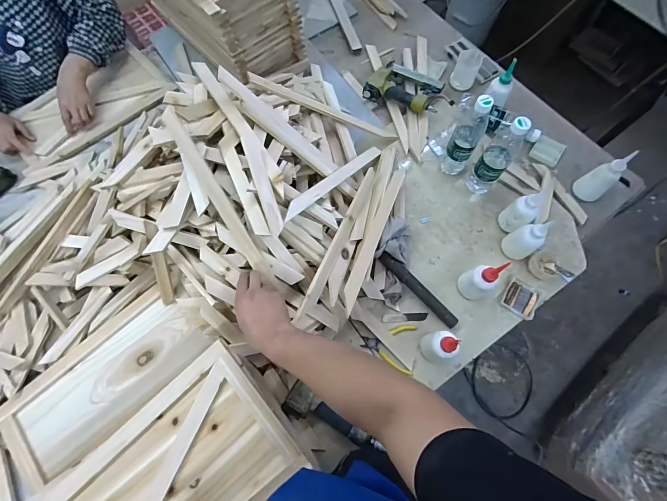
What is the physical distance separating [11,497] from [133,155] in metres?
0.690

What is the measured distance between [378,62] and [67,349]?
3.557 feet

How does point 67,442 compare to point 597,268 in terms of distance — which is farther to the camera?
point 597,268

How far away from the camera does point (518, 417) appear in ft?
4.068

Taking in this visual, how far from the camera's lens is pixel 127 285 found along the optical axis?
75.4 cm

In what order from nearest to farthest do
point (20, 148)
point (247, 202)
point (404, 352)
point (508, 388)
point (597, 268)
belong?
point (247, 202)
point (404, 352)
point (20, 148)
point (508, 388)
point (597, 268)

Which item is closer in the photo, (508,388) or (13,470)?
(13,470)

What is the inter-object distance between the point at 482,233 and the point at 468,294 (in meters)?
0.168

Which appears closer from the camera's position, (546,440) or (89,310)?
(89,310)

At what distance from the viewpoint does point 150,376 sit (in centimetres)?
68.2

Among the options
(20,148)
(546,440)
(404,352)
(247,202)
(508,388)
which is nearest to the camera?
(247,202)

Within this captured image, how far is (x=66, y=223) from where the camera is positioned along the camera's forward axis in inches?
28.47

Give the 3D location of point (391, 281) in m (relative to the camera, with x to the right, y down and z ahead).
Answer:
(0.129, 0.069, 0.732)

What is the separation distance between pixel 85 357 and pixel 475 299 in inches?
33.55

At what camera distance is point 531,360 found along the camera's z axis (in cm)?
131.0

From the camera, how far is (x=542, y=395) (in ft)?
4.123

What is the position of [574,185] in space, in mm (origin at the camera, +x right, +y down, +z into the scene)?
(613, -164, 839)

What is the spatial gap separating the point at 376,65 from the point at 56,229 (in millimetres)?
929

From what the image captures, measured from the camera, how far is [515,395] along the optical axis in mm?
1258

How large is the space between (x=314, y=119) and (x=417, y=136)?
28.3 centimetres

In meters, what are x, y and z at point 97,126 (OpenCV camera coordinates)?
(-0.634, -0.332, 0.887)

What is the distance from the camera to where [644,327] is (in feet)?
4.108

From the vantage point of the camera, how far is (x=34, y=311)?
0.734m
